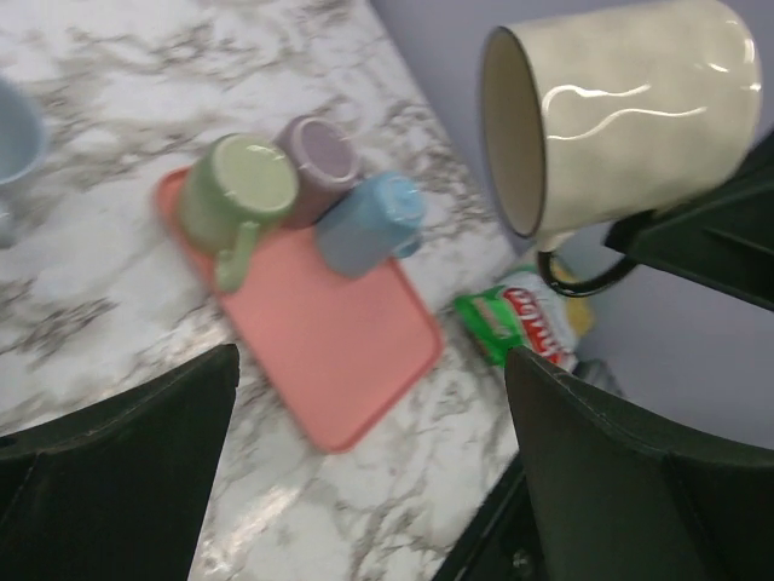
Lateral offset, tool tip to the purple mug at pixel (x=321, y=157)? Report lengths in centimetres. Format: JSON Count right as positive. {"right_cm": -5.8}
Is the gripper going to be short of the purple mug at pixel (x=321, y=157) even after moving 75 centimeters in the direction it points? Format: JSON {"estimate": false}
